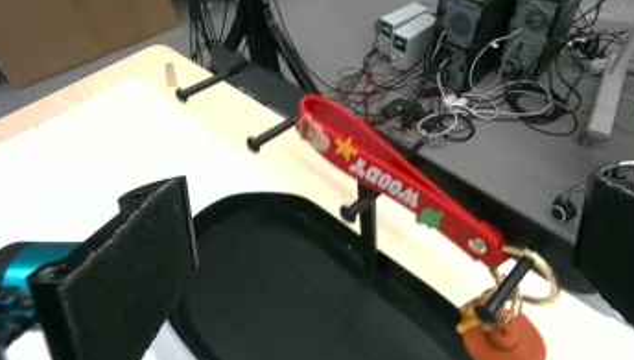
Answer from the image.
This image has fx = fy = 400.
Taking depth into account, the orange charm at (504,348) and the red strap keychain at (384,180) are 10.7 cm apart.
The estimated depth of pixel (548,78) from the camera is 154.0 cm.
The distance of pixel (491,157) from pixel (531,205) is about 21.3 cm.
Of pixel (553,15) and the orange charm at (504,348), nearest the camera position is the orange charm at (504,348).
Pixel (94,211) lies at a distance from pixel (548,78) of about 166.5 cm.
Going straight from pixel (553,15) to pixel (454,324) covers 137.0 cm.
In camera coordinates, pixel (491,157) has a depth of 129.6 cm.
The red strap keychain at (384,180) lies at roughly 16.7 cm from the camera.
